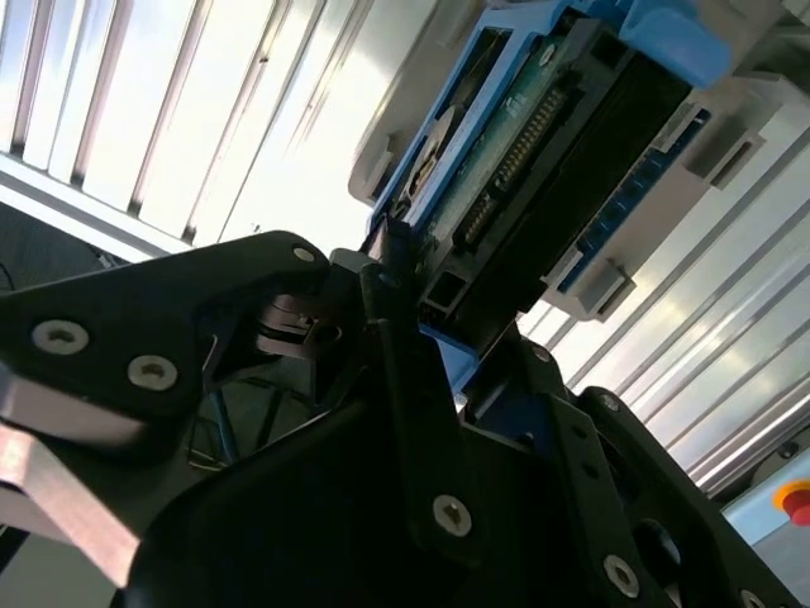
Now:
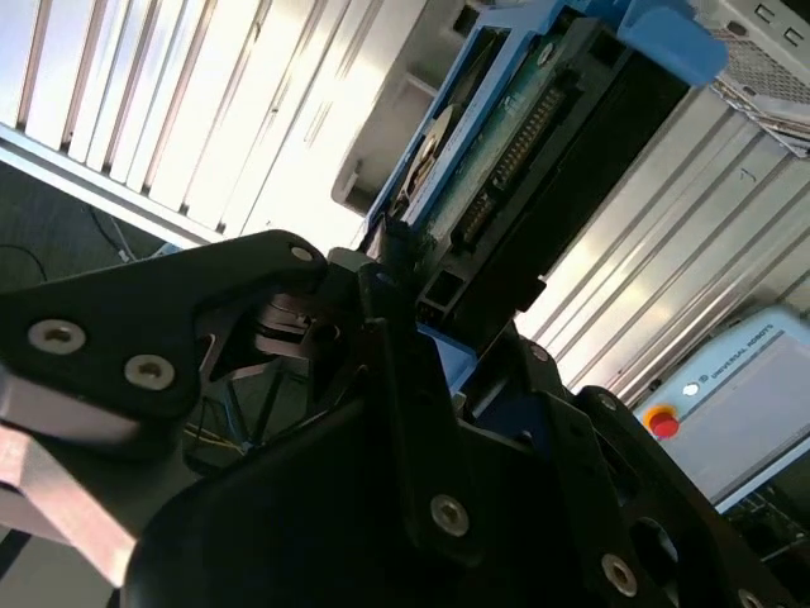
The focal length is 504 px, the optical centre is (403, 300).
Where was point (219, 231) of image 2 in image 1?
[187, 238]
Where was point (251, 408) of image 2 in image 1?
[247, 429]
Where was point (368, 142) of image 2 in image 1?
[406, 109]
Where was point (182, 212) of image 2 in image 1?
[134, 213]
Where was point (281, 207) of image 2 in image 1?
[275, 206]
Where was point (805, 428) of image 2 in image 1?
out of view
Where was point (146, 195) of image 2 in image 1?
[80, 190]
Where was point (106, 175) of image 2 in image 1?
[20, 159]
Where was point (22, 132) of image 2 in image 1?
out of view
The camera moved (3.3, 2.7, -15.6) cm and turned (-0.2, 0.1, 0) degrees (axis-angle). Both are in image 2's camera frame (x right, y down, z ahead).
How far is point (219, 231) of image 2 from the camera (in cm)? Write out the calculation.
Match in image 1: (187, 238)
Lens distortion: small
Corrected for the turn = (187, 238) rotated by (0.2, -0.1, 0) degrees = (186, 236)
Parallax in x = 186 − 219 = -33 px
Pixels from centre = 186 − 403 = -217 px
Depth = (focal length × move right − pixels from centre × move ahead) / parallax = (504 × 3.3 − (-217) × (-15.6)) / (-33) = (1663.2 − 3385.2) / (-33) = -1722 / (-33) = 52.2 cm
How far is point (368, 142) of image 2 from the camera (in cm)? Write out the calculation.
Match in image 1: (406, 109)
Lens distortion: small
Corrected for the turn = (406, 109) rotated by (0.2, -0.1, 0) degrees = (405, 107)
Parallax in x = 405 − 368 = 37 px
Pixels from centre = 405 − 403 = 2 px
Depth = (focal length × move right − pixels from centre × move ahead) / parallax = (504 × 3.3 − 2 × (-15.6)) / 37 = (1663.2 − (-31.2)) / 37 = 1694.4 / 37 = 45.8 cm
